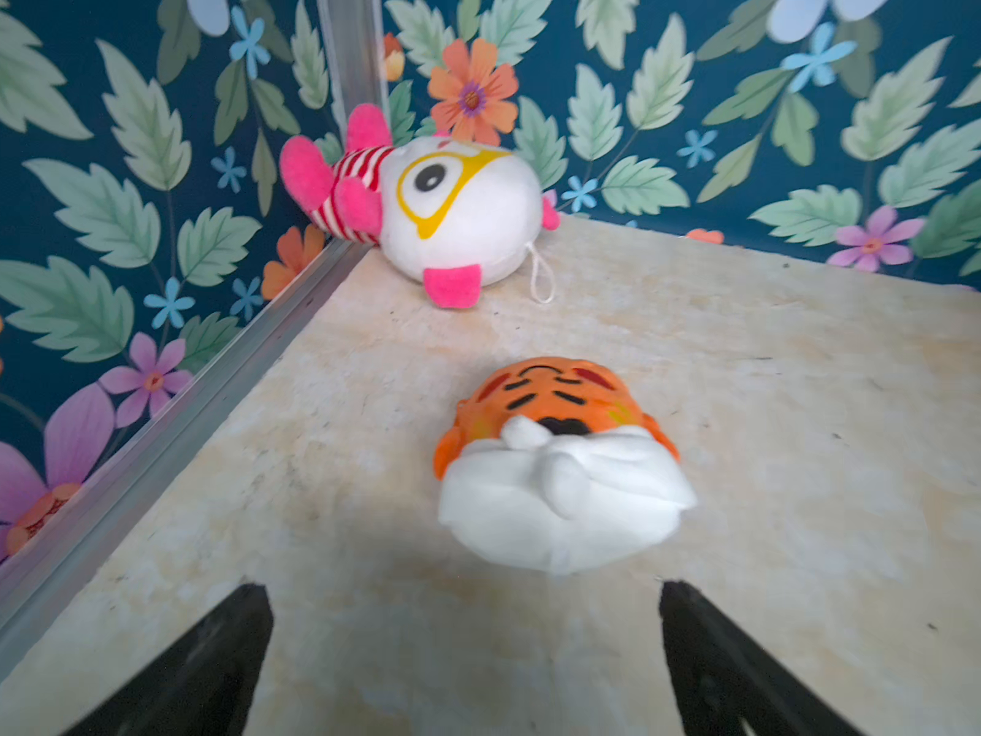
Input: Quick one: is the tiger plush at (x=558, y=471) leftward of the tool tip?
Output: no
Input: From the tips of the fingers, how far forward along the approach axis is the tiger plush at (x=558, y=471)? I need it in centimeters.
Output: about 4.1cm
